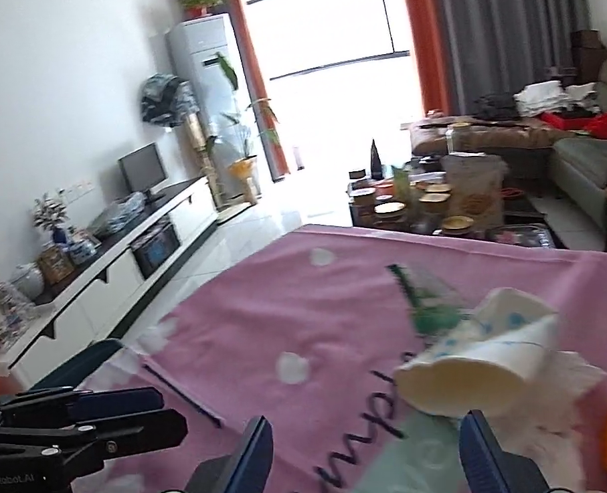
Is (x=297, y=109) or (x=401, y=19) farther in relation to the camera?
(x=297, y=109)

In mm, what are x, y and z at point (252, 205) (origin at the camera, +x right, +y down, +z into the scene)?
(-425, -350, 3404)

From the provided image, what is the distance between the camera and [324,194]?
10.433 ft

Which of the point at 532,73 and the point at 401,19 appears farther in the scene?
the point at 401,19

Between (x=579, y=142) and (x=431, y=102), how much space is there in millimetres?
1766

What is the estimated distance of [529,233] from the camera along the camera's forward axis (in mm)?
975

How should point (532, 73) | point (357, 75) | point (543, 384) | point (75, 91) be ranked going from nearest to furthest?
point (543, 384)
point (75, 91)
point (532, 73)
point (357, 75)

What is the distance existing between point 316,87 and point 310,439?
156.22 inches

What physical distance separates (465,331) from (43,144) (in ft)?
8.035

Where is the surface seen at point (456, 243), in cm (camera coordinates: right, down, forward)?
(14.6, -0.5, 37.9)

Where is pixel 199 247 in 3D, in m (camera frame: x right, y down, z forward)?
(-0.720, -0.007, 2.800)

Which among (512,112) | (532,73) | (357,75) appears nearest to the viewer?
(512,112)

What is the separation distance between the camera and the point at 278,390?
259 mm

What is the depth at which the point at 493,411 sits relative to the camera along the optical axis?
0.541 feet

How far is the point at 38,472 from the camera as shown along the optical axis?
117 millimetres

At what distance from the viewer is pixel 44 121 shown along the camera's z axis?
1969 millimetres

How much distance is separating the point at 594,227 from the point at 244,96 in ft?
9.430

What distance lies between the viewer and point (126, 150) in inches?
105.42

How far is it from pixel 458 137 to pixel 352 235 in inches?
57.13

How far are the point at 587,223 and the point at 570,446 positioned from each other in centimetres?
209.7

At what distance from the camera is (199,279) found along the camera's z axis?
2323 millimetres

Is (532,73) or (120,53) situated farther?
(532,73)

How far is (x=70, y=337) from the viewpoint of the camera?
63.56 inches
